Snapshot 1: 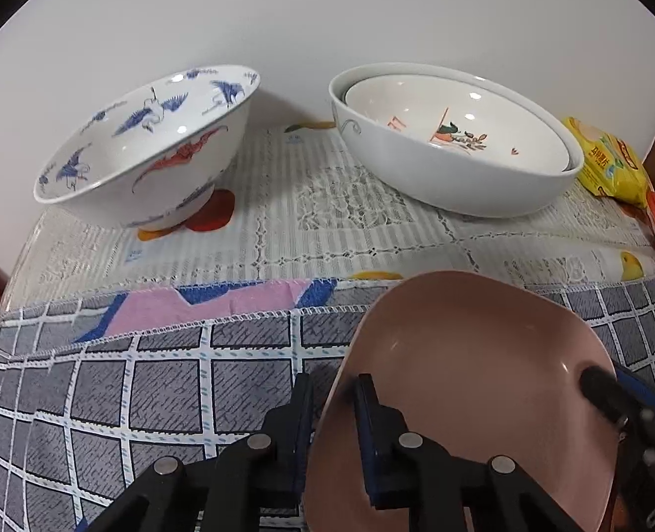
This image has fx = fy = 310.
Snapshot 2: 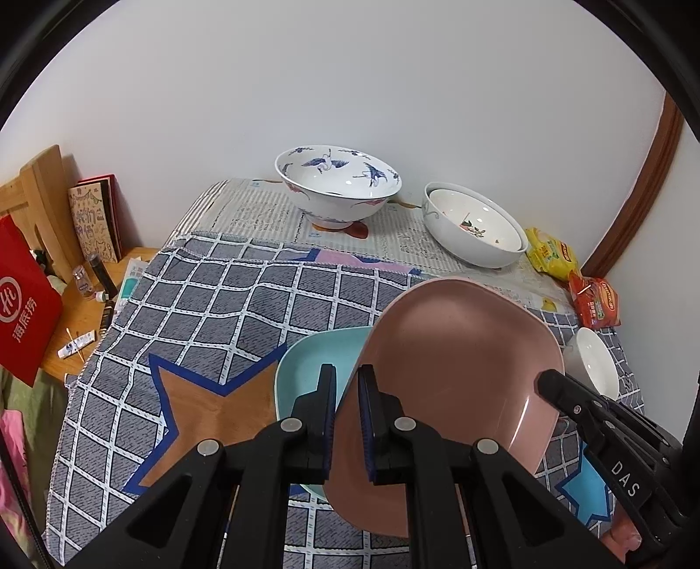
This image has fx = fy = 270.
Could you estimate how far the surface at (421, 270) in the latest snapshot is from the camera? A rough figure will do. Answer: Somewhere near 336 millimeters.
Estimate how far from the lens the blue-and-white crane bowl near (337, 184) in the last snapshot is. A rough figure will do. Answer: Depth: 419 millimeters.
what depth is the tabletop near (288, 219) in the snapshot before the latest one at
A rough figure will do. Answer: About 201 millimeters.
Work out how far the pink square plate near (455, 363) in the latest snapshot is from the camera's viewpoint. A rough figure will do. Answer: Roughly 140 millimeters from the viewpoint.
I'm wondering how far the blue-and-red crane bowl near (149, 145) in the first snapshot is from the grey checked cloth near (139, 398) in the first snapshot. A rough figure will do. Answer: Just about 227 millimeters.
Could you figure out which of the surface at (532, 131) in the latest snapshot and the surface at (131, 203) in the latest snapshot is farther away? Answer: Probably the surface at (131, 203) in the latest snapshot.
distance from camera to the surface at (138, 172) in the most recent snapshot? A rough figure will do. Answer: Roughly 392 millimeters.
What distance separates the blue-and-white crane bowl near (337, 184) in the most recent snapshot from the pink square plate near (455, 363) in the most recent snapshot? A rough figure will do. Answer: Straight line: 372 millimeters.
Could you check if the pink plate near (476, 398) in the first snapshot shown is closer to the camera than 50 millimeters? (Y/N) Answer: N
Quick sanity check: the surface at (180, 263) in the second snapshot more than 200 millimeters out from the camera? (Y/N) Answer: Y
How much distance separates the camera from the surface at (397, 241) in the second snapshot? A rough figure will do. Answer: 389 millimeters or so.
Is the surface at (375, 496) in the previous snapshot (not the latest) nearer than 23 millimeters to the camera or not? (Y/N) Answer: N
